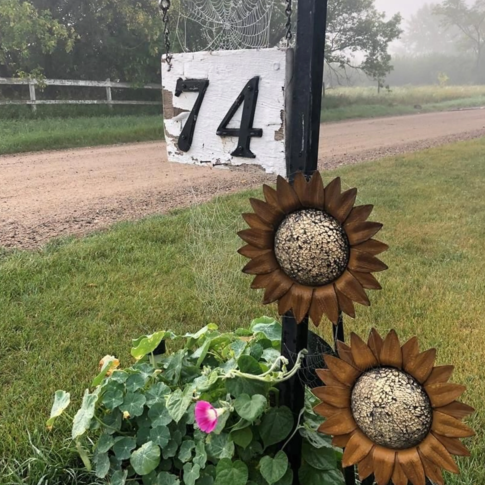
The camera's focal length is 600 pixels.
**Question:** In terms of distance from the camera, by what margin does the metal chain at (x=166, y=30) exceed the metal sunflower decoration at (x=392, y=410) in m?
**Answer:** Roughly 0.39 m.

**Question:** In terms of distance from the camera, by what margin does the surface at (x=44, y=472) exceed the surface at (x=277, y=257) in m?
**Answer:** Roughly 0.57 m.

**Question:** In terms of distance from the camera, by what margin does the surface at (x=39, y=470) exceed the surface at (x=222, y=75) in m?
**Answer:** Roughly 0.49 m.

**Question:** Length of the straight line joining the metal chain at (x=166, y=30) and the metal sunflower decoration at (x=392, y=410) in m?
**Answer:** Roughly 0.95 m.

